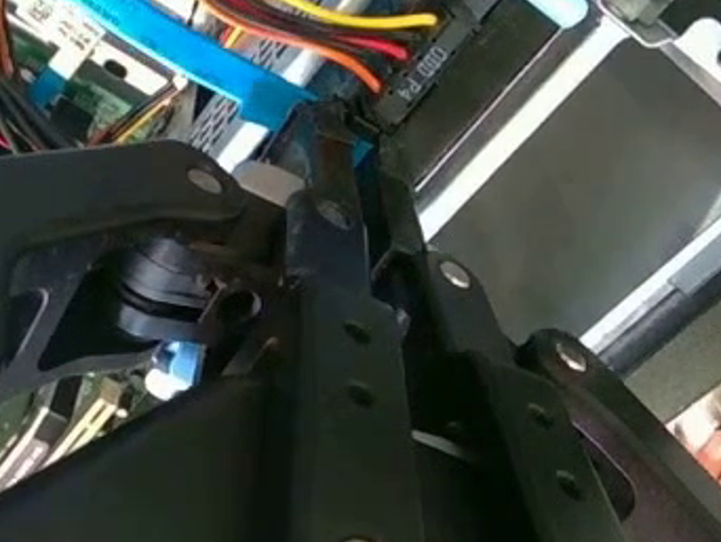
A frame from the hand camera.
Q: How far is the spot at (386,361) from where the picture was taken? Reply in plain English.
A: Approximately 9.0 cm.
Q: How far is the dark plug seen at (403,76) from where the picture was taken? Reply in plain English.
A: Approximately 14.5 cm.
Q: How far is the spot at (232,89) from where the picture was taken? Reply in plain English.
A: Approximately 15.9 cm.
